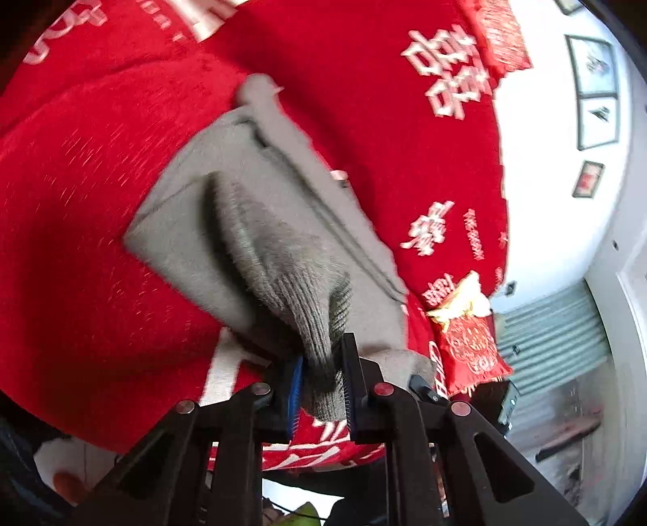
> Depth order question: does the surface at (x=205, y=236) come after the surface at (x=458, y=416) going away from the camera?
Yes.
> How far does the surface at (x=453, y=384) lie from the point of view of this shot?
88.0 cm.
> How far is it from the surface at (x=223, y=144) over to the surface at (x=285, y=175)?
8.3 cm.
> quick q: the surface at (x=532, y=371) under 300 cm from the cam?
Yes.
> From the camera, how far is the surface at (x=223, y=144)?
15.6 cm.
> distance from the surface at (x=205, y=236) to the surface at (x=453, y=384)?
107.2 cm.
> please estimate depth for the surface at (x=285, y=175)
23.1 cm.
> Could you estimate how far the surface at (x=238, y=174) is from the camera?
16.7 cm.
